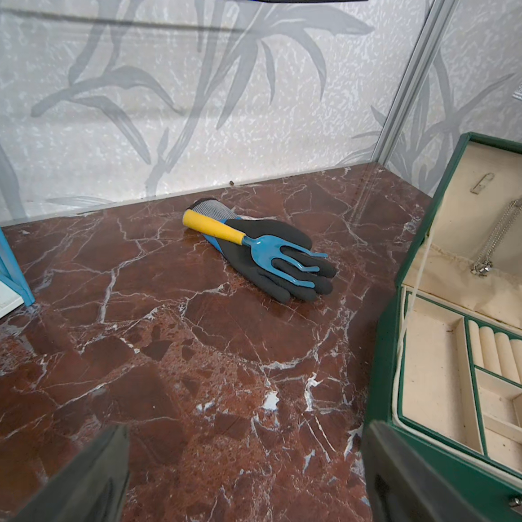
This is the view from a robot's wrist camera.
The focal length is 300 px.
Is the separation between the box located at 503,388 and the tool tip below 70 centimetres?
Yes.

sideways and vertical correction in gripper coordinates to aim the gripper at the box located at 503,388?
24.6 centimetres to the right; 13.5 centimetres down.

